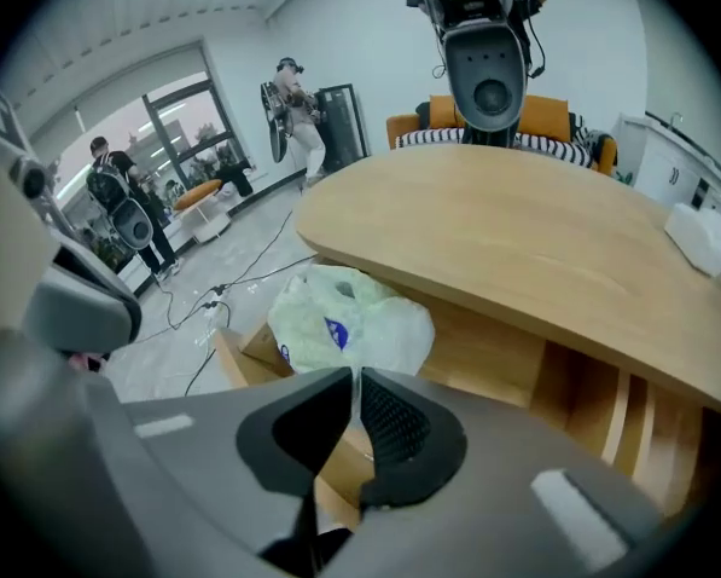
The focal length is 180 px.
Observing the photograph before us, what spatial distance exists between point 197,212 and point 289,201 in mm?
1085

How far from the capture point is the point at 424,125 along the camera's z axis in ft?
4.416

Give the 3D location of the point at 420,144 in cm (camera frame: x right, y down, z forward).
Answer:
(47.1, -110.3, 113.1)

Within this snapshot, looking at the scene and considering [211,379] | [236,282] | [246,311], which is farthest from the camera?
[236,282]

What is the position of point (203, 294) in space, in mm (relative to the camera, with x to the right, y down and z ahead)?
(-1029, 49, 977)

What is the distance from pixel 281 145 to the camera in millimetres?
1492

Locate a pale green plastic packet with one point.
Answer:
(348,316)

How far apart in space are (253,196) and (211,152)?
3.000ft

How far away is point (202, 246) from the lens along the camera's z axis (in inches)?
64.15

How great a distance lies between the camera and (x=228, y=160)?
193.4 centimetres

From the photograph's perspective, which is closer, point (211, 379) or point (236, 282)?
point (211, 379)

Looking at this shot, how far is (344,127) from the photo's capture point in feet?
5.665

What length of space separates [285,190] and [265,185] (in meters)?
0.448

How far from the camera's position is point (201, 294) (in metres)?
0.988

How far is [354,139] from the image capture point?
186.4cm

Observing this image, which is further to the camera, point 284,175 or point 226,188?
point 284,175

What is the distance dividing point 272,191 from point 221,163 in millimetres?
883

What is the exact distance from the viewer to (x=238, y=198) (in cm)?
202.7
